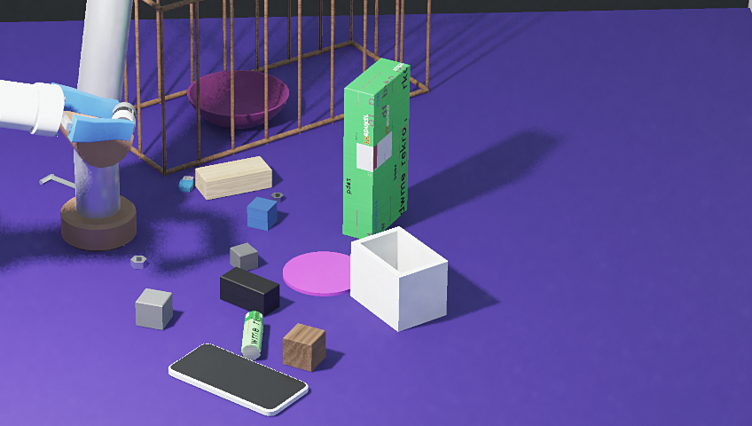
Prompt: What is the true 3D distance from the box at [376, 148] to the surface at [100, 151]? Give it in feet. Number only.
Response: 1.0

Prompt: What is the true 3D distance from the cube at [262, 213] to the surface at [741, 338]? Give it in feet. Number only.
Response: 1.9

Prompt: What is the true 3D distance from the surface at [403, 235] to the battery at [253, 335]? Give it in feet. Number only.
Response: 0.7

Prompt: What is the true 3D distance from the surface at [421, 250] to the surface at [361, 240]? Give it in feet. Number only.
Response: 0.2

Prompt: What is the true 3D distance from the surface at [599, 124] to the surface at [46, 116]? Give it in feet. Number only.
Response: 2.7

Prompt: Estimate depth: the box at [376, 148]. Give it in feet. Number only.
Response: 11.5

